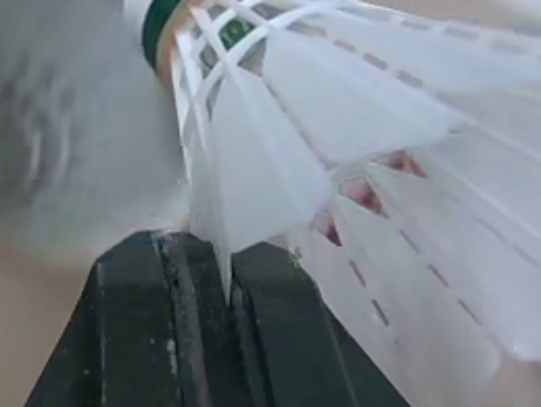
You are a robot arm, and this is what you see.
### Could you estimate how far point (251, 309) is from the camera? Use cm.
7.2 centimeters

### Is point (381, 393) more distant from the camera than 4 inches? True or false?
false

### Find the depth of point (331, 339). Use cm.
7.1 centimeters

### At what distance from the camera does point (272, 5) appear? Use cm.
11.0 centimeters

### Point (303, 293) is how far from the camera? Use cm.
7.6 centimeters

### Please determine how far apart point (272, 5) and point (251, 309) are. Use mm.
52 millimeters

